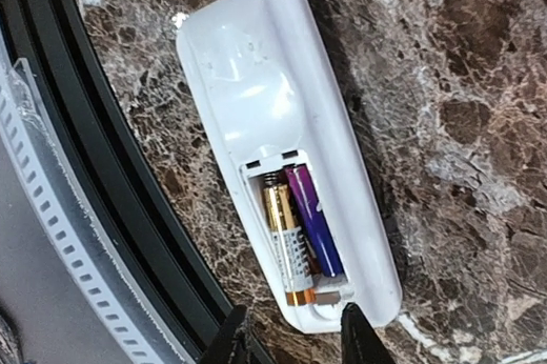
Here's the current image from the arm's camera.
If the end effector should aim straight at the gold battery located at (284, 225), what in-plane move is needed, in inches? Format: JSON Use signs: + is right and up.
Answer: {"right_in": -0.1, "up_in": 0.4}
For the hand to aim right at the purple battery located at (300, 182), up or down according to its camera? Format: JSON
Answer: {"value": "up"}
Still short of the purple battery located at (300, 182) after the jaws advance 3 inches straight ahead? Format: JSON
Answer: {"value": false}
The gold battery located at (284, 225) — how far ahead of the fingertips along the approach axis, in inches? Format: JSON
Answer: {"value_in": 1.2}
